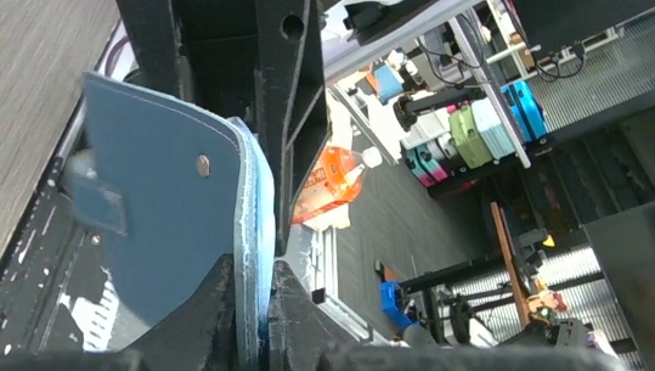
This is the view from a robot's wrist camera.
(1) Estimate the camera's range to the spot at (617,249).
A) 2.3 m
B) 3.9 m
C) 1.4 m
D) 6.6 m
Solution: B
(2) Estimate the camera's range to the spot at (274,22). Report lengths in metres.
Solution: 0.2 m
(3) Estimate the camera's range to the spot at (568,198).
A) 2.2 m
B) 10.3 m
C) 4.7 m
Solution: C
(4) Estimate the camera's range to the spot at (405,194).
A) 4.7 m
B) 2.4 m
Solution: A
(5) Estimate the camera's range to the spot at (525,286).
A) 14.5 m
B) 6.6 m
C) 3.0 m
Solution: C
(6) Estimate the camera's range to the spot at (277,282).
A) 0.4 m
B) 0.1 m
C) 0.2 m
Solution: B
